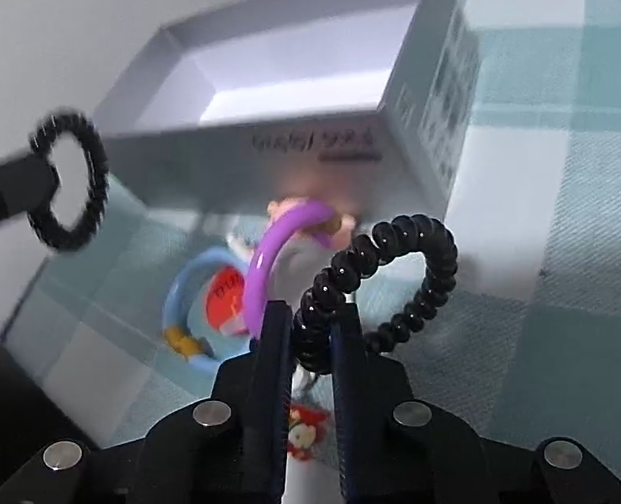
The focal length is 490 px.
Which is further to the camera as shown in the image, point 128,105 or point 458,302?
point 128,105

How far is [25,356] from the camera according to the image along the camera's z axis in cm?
26.4

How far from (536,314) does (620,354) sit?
1.22 inches

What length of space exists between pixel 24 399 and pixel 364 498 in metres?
0.243

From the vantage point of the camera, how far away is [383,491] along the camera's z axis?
7.1 centimetres

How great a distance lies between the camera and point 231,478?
2.84 inches

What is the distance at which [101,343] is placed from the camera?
0.234 meters

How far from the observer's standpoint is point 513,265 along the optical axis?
15.5 cm

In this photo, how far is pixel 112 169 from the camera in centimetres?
24.8

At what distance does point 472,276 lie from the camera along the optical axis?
0.529 ft

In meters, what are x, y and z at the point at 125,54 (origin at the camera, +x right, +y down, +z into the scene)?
(-0.435, -0.450, 1.014)

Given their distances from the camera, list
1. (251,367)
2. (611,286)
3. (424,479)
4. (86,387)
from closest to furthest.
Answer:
(424,479) → (251,367) → (611,286) → (86,387)

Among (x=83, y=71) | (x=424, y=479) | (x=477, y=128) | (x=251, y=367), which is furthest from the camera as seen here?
(x=83, y=71)

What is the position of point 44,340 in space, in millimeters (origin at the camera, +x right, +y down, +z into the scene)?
(-160, 58, 262)

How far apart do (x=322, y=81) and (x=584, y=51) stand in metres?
0.141

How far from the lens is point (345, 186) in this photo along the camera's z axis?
18.0 cm

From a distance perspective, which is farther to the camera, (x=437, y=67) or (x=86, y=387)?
(x=86, y=387)

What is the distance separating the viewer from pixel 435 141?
16.4 centimetres

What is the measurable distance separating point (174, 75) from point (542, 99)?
0.212 m

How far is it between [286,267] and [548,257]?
0.336ft

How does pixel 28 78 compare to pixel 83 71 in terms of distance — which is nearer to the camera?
pixel 28 78

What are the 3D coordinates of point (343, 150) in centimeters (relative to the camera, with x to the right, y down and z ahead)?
(1.1, -3.4, 16.1)

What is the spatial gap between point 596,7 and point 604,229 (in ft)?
0.429
